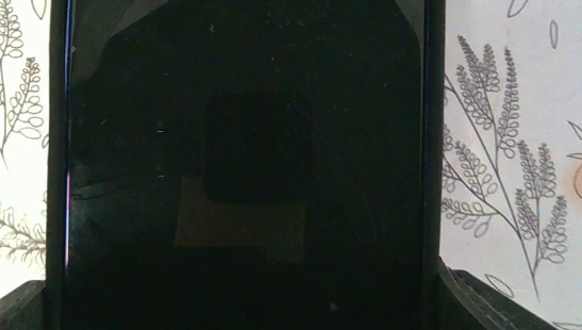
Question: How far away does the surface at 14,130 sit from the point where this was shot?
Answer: 4.0in

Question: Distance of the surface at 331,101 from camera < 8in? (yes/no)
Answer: Yes

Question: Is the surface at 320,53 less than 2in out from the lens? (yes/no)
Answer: No

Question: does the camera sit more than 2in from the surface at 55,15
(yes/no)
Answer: Yes

